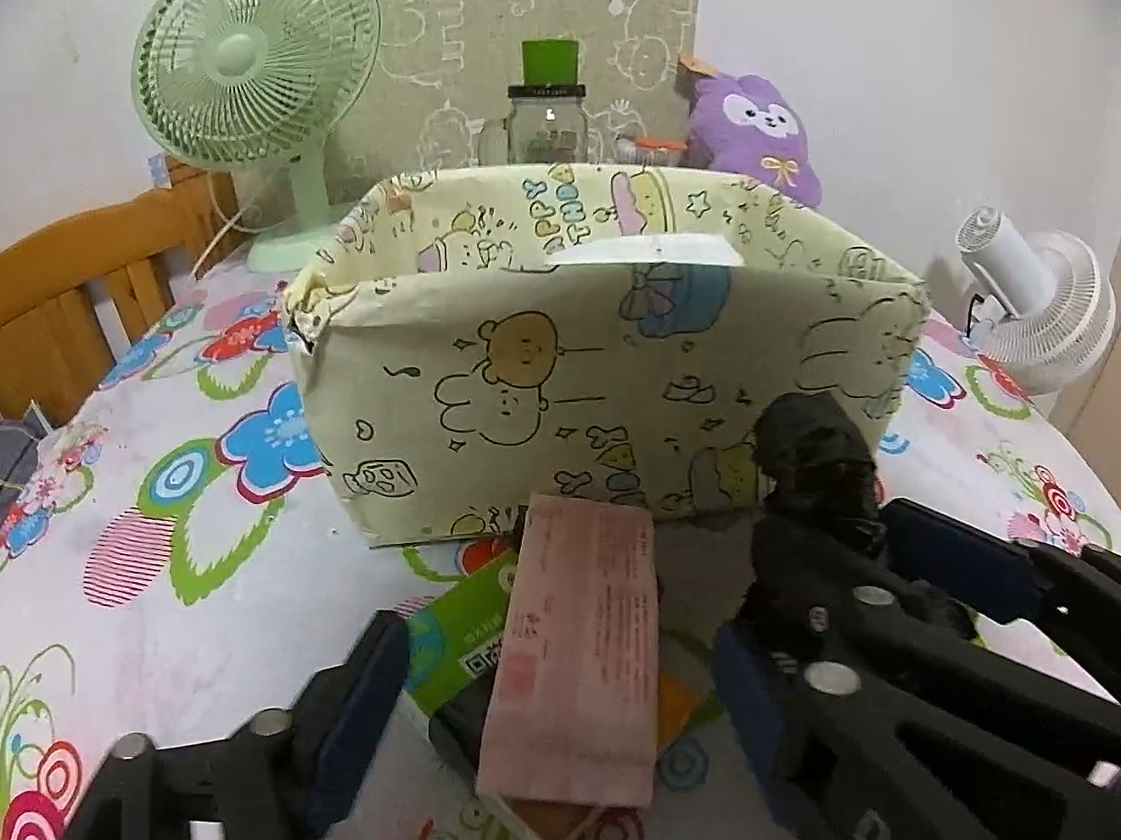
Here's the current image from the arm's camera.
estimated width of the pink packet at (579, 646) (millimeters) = 37
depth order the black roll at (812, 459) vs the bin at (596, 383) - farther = bin
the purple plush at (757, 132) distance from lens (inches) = 16
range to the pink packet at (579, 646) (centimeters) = 12
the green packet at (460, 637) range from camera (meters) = 0.13
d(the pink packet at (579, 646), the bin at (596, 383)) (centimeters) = 7
